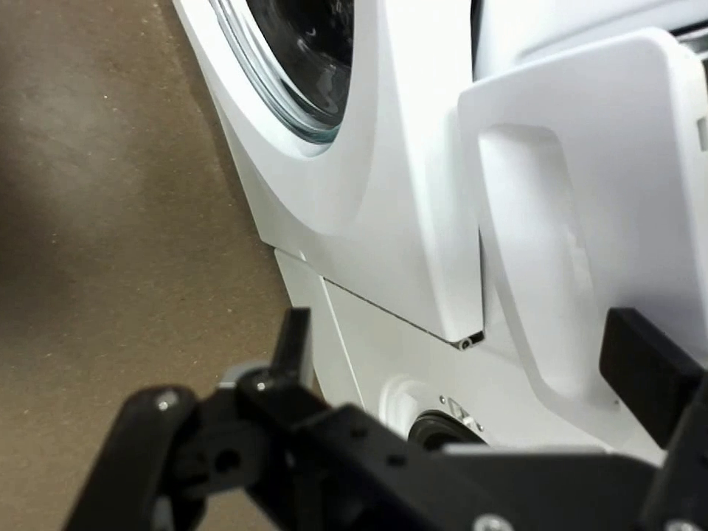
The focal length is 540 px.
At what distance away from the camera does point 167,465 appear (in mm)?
92

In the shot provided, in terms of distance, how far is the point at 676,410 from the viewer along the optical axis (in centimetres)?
12.5

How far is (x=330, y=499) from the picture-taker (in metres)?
0.101

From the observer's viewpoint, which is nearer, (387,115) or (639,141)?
(639,141)

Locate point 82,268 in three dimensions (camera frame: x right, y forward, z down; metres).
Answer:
(-0.405, 0.811, 0.005)

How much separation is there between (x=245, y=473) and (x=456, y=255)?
0.568ft

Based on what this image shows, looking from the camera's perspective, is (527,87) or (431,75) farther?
(431,75)

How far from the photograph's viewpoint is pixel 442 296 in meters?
0.269

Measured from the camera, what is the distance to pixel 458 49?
0.228 metres

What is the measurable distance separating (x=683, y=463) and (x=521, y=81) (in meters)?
0.128

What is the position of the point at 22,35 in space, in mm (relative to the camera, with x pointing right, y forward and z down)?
(-455, 745, -316)

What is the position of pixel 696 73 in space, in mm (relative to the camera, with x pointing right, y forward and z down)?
(82, 130, -46)

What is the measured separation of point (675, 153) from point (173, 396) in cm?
13.0

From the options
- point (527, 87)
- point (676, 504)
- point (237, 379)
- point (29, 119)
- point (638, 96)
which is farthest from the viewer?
point (29, 119)

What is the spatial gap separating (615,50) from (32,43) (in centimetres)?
83.6

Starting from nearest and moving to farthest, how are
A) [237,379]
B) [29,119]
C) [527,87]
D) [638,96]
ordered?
[237,379] → [638,96] → [527,87] → [29,119]

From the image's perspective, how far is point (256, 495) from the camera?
115 mm

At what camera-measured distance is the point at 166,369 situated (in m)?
0.872

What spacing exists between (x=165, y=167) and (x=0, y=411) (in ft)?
1.421

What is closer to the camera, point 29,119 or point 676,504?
point 676,504

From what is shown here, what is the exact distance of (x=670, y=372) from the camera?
126 mm

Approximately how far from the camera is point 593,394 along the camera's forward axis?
195 mm

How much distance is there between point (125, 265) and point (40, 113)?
24.3 centimetres
